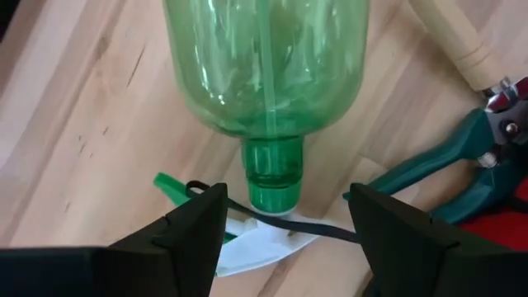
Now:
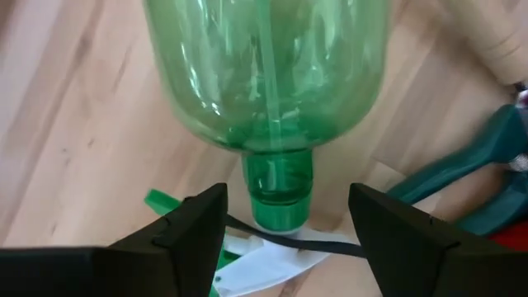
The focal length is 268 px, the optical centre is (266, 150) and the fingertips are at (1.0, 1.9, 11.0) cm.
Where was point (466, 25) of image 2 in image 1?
[441, 37]
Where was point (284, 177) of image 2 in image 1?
[278, 162]
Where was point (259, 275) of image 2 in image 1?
[253, 255]
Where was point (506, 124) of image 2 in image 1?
[475, 126]
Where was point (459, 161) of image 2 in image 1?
[434, 157]
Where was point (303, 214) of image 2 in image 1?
[294, 197]
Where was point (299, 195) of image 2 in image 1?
[291, 180]
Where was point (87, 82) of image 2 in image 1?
[104, 75]
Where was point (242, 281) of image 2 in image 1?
[237, 260]
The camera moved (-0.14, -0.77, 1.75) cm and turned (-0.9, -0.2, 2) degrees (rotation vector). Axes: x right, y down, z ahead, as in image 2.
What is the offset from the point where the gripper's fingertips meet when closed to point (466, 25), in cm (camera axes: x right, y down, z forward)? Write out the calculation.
Match in image 1: (441, 37)
Lens distortion: small
Without the rotation = (441, 37) rotated by (0.9, 0.2, -2) degrees = (439, 26)
Disparity in x = 439 - 466 = -27 px
Pixels from centre = 439 - 266 = 173 px
Depth = (focal length * move right - pixels from centre * move ahead) / disparity = (268 * (-0.14) - 173 * 1.75) / (-27) = (-37.52 - 302.75) / (-27) = -340.27 / (-27) = 12.6 cm
Right of the camera: about 9.6 cm
Down from the camera: about -6.0 cm
From the fingertips = (right, down, depth) - fingertips = (9.6, -6.0, 12.6) - (1.0, 1.9, 11.0) = (8.6, -7.9, 1.6) cm
Is that point where the fingertips would close? no
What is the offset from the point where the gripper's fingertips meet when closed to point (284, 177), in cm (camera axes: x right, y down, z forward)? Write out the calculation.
Match in image 1: (278, 162)
Lens distortion: small
Without the rotation = (278, 162) rotated by (0.9, 0.2, -2) degrees = (279, 157)
Disparity in y = 157 - 177 = -20 px
Pixels from centre = 157 - 150 = 7 px
Depth = (focal length * move down - pixels from centre * move ahead) / disparity = (268 * (-0.77) - 7 * 1.75) / (-20) = (-206.36 - 12.25) / (-20) = -218.61 / (-20) = 10.9 cm
Right of the camera = (x - centre x) * depth / focal length = (284 - 266) * 10.9 / 268 = 0.7 cm
Down from the camera = (y - centre y) * depth / focal length = (177 - 150) * 10.9 / 268 = 1.1 cm
From the fingertips = (right, down, depth) - fingertips = (0.7, 1.1, 10.9) - (1.0, 1.9, 11.0) = (-0.3, -0.8, -0.1) cm
Is that point where the fingertips would close? yes
